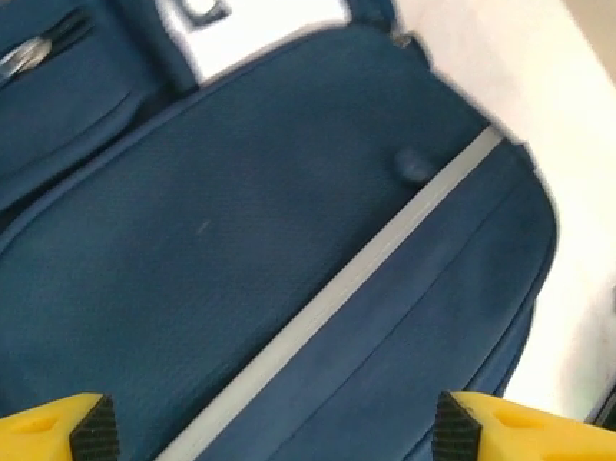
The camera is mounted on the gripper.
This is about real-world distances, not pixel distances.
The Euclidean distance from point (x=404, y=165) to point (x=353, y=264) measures 59 millimeters.
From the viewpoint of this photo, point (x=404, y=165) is 259 millimeters away.
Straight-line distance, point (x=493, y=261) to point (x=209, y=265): 123 millimeters.
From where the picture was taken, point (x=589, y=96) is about 551 millimeters away.
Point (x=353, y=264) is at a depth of 228 millimeters.
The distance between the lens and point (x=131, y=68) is 227 millimeters.
